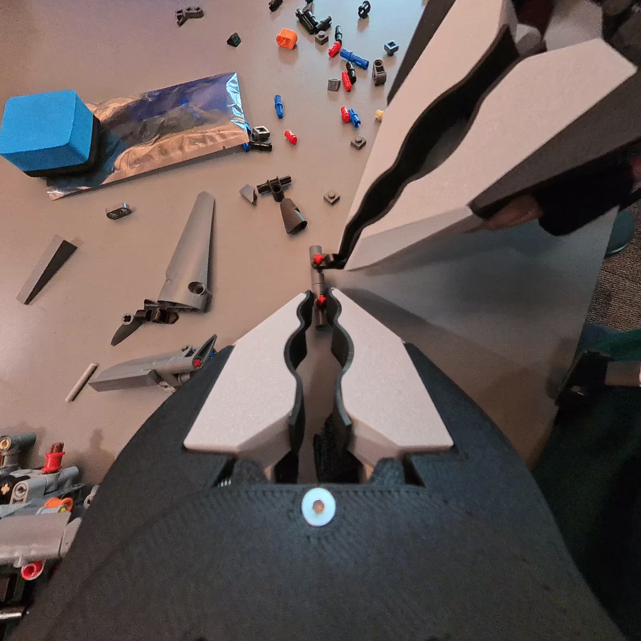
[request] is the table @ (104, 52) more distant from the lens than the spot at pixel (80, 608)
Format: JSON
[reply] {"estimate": true}
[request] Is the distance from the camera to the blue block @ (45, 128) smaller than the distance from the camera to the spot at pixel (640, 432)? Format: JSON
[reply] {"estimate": false}
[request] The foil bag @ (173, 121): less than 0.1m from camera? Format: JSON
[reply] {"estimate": false}
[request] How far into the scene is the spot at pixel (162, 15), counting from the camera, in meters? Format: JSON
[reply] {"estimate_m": 0.237}
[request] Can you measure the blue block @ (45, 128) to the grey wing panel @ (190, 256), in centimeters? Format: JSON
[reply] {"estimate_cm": 13.5}
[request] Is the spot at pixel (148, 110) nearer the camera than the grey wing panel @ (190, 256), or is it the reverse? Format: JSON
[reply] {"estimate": "grey wing panel @ (190, 256)"}
